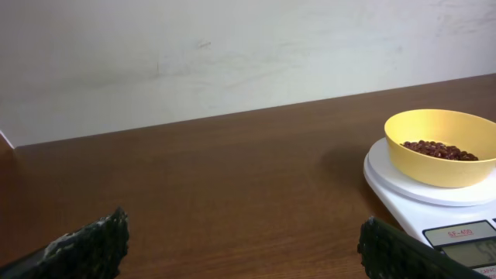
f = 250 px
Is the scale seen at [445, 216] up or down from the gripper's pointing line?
down

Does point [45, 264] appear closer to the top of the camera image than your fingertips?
no

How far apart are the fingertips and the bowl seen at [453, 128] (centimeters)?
35.4 centimeters

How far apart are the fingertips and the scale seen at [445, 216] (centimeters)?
27.0 centimeters

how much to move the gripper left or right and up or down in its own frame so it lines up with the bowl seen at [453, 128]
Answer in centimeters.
26.6 centimeters to the right, then 5.6 centimeters down

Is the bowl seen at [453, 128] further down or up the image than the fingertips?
up

